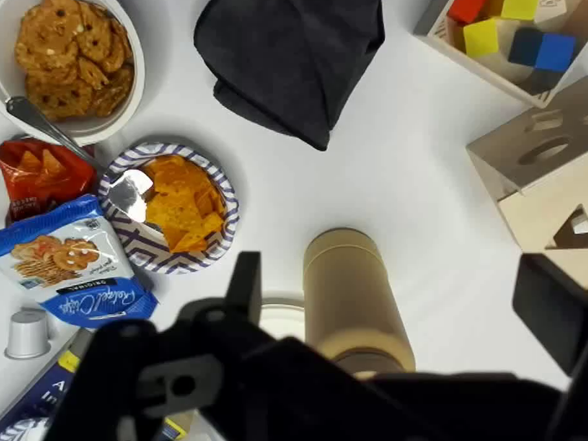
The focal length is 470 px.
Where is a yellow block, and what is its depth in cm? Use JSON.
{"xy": [482, 42], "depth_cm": 44.5}
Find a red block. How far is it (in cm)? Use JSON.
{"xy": [470, 0], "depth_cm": 42.8}
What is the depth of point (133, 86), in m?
0.438
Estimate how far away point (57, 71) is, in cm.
45.2
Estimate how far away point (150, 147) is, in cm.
48.0
